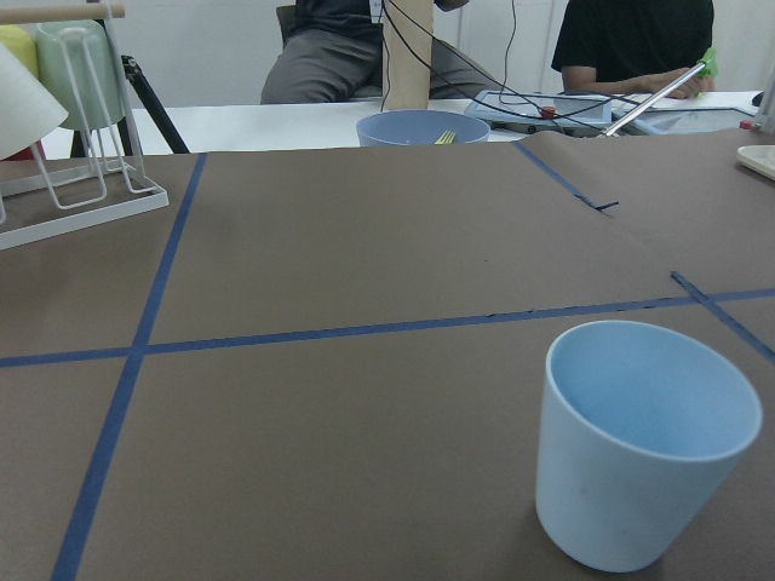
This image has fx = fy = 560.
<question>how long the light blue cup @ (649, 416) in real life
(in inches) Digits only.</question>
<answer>4.1</answer>
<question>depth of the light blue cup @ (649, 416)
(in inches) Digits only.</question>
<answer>9.9</answer>
